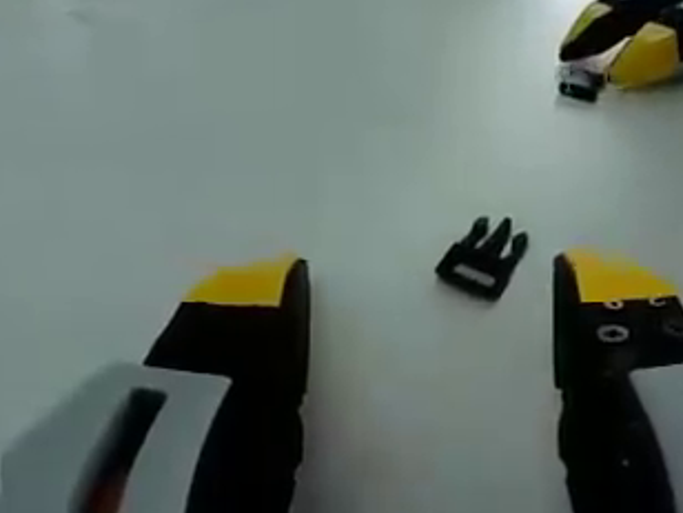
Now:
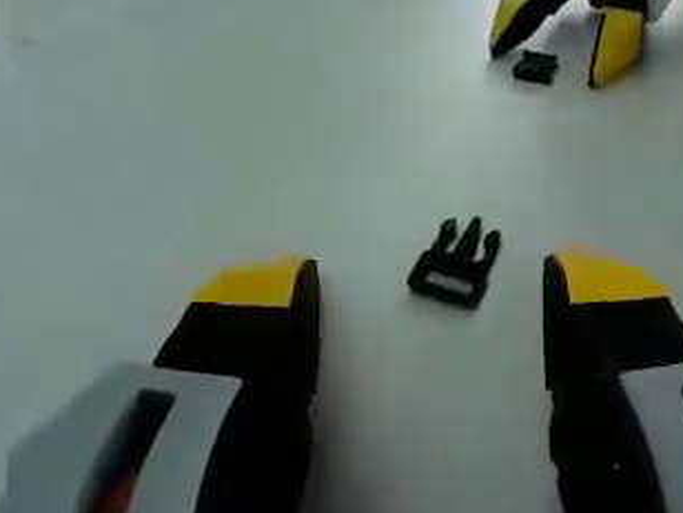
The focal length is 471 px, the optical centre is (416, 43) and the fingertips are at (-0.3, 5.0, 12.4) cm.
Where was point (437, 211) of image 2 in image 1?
[473, 208]
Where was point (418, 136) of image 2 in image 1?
[465, 140]
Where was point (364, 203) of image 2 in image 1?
[405, 197]
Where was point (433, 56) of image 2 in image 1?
[488, 66]
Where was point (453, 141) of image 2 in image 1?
[499, 147]
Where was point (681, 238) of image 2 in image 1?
out of view
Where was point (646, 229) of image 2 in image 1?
[674, 244]
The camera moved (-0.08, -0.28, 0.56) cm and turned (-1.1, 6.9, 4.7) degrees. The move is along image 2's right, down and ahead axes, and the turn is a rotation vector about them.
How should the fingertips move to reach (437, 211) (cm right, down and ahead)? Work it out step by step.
Same point in image 1: (473, 208)
Lens distortion: too large to triangulate
Depth by eye: about 15.0 cm
Right of the camera: about 0.7 cm
Down from the camera: about 5.6 cm
Offset = (right, down, depth) - fingertips = (0.7, 5.6, 15.0) - (-0.3, 5.0, 12.4) = (1.0, 0.6, 2.6) cm
Between the fingers? no
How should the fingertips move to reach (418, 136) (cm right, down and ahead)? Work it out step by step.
Same point in image 1: (465, 140)
Lens distortion: small
Without the rotation = (465, 140) rotated by (1.1, -6.9, -4.7) degrees = (415, 128)
Shift in y = 128 - 136 = -8 px, too small to triangulate
Depth by eye: about 19.1 cm
Right of the camera = (x - centre x) * depth / focal length = (418 - 416) * 19.1 / 471 = 0.1 cm
Down from the camera = (y - centre y) * depth / focal length = (136 - 43) * 19.1 / 471 = 3.8 cm
Offset = (right, down, depth) - fingertips = (0.1, 3.8, 19.1) - (-0.3, 5.0, 12.4) = (0.4, -1.2, 6.7) cm
Between the fingers? no
